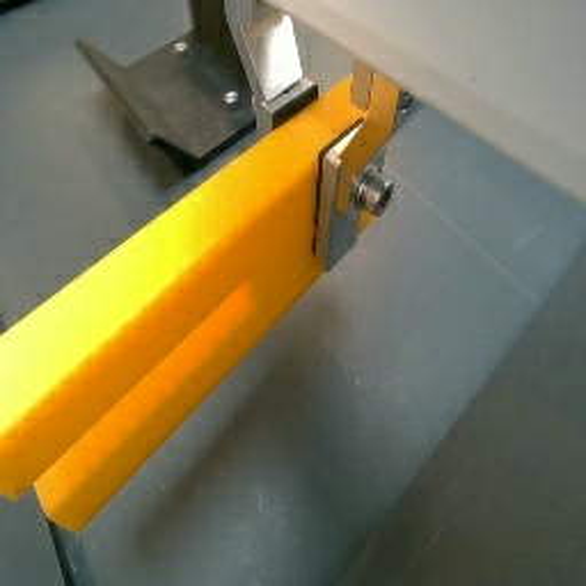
Q1. please estimate depth for the fixture at (179, 99)
Roughly is fine. Write numbers in words.
A1. Twenty-nine centimetres

Q2. Estimate the camera's range to pixel (202, 106). Roughly is fine. Write numbers in words.
A2. Twenty-eight centimetres

Q3. Is pixel (500, 488) more than 8.7 centimetres from where the picture was taken? Yes or no?
A3. Yes

Q4. Is pixel (257, 218) less than 30 centimetres away from where the picture was taken? Yes or no?
A4. Yes

Q5. Pixel (21, 520) is how far from the camera? Roughly is fine. Write numbers in words.
A5. Fifteen centimetres

Q6. How far off is pixel (163, 104) from whoever took this picture? Roughly is fine. Write numbers in words.
A6. Twenty-eight centimetres

Q7. Distance of pixel (67, 314) from the lens? Roughly is fine. Write numbers in words.
A7. Nine centimetres

